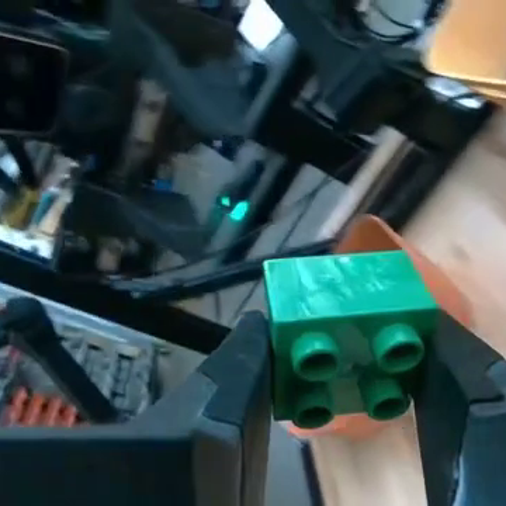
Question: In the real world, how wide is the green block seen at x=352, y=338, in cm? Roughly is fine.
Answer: 3 centimetres

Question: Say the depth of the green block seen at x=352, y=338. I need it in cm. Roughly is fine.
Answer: 9 centimetres

